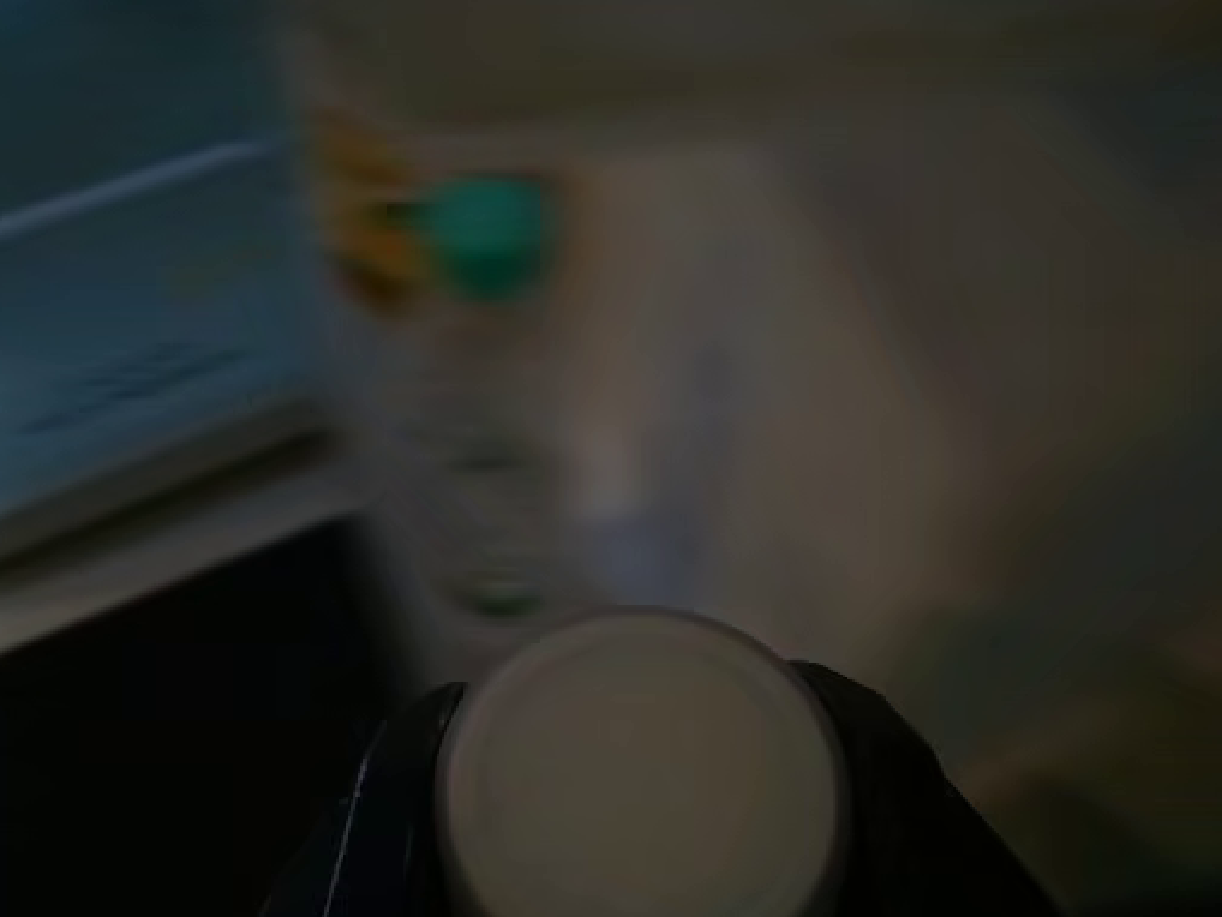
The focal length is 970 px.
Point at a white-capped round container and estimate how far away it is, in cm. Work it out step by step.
Pixel: (644, 802)
Edges: (444, 851), (840, 858)
Size in pixels = √((840 − 444)² + (858 − 851)²) = 396 px
Actual size ≈ 3.0 cm
Depth = focal length × actual size ÷ size in pixels = 970 × 3.0 ÷ 396 = 7.3 cm
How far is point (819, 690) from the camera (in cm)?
8.8
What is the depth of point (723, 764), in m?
0.08
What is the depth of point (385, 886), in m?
0.07
